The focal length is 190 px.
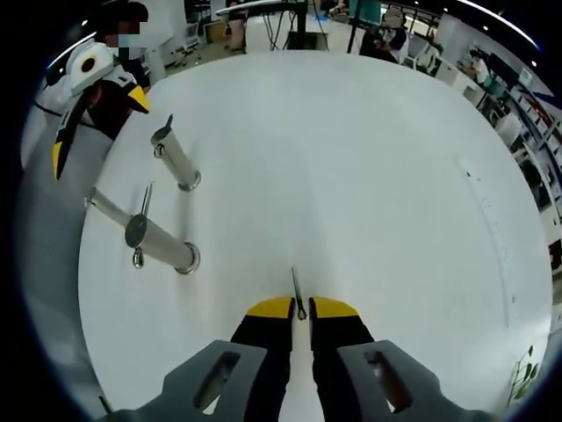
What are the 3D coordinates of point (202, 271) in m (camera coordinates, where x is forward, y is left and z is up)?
(0.128, 0.071, -0.044)

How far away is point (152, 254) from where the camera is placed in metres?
0.08

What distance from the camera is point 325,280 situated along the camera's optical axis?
0.13 m

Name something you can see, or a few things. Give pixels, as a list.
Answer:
- loose cotter pin (299, 294)

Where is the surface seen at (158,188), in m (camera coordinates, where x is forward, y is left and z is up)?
(0.161, 0.145, 0.028)

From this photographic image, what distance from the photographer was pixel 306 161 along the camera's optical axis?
17.6 centimetres

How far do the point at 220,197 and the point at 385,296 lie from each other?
162 mm

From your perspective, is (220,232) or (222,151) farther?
(222,151)

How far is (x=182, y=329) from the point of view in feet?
0.35

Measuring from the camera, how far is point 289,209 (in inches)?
6.02

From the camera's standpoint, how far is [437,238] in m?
0.14

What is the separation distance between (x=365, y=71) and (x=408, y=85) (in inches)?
4.75

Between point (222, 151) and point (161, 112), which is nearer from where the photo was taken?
point (222, 151)

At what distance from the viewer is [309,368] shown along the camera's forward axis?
0.10 metres

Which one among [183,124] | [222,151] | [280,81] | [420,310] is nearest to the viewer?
[420,310]

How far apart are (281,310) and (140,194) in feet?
0.64

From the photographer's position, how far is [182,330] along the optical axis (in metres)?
0.10

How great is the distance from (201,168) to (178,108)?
0.571ft
